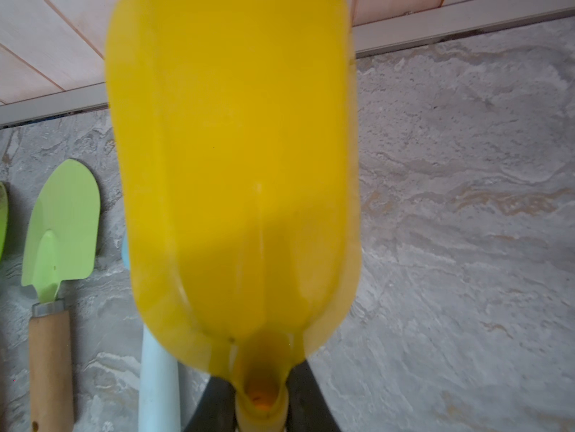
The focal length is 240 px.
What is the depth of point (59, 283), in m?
0.174
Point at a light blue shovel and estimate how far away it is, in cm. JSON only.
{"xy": [159, 384], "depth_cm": 14.3}
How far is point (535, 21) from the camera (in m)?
0.153
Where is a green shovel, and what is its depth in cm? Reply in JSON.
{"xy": [63, 222], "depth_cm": 18.3}
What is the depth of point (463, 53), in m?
0.154
